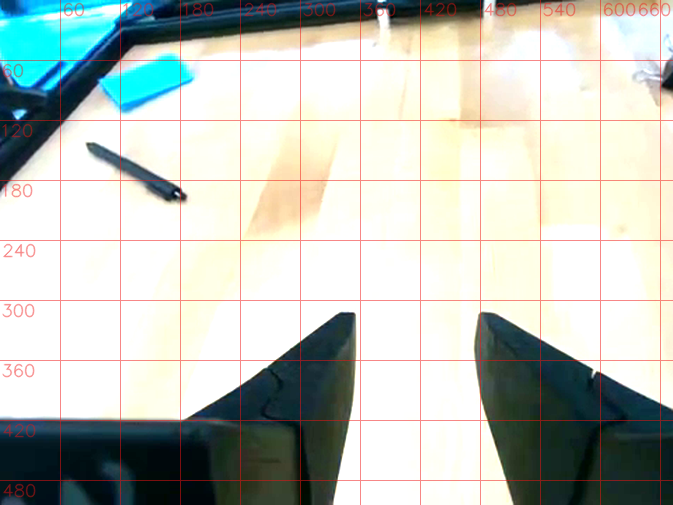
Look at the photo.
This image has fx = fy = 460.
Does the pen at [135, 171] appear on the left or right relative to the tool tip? left
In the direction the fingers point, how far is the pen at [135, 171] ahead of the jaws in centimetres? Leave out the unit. 26.0
